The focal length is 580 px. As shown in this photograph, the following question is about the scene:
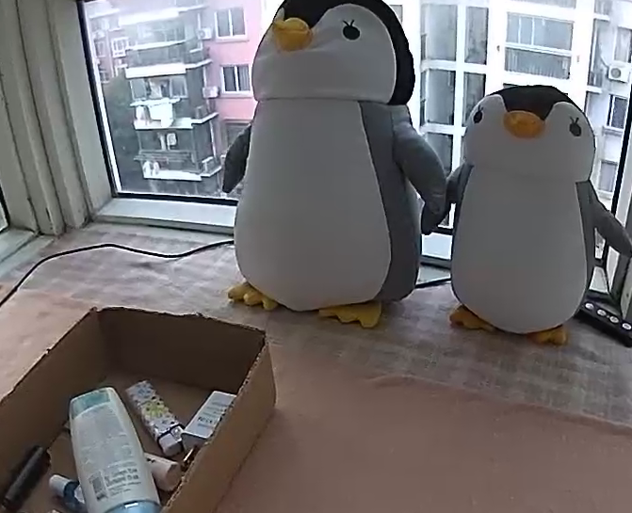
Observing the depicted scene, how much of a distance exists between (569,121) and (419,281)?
0.758 feet

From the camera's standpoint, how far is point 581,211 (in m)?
0.43

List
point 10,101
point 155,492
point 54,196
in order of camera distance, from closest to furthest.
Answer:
point 155,492, point 10,101, point 54,196

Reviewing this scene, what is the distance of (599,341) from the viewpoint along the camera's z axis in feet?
1.57

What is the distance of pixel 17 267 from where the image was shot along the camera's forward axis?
2.289 ft

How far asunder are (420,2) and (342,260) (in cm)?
26.1

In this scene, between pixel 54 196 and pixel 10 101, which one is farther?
pixel 54 196

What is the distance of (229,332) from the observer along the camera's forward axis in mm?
422

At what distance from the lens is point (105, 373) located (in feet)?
1.54

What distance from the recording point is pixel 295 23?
0.45 m

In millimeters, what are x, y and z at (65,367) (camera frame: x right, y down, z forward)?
(-200, 79, 428)

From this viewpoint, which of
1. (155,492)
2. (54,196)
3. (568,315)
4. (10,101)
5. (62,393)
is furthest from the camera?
(54,196)

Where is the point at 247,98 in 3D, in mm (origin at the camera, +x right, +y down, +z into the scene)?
(-80, -185, 655)

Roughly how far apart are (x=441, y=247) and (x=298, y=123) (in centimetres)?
21.8

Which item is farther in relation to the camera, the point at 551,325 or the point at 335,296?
the point at 335,296

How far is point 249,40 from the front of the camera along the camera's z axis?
617 millimetres

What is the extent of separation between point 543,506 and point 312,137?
13.13 inches

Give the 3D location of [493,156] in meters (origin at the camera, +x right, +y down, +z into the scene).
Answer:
(0.136, -0.083, 0.442)

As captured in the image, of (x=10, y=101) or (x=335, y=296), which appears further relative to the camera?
(x=10, y=101)

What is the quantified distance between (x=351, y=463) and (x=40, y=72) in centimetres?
61.4

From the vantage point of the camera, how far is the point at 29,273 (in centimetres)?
67.3

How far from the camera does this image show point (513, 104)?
1.393 feet

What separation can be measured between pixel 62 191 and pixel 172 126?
0.18 metres
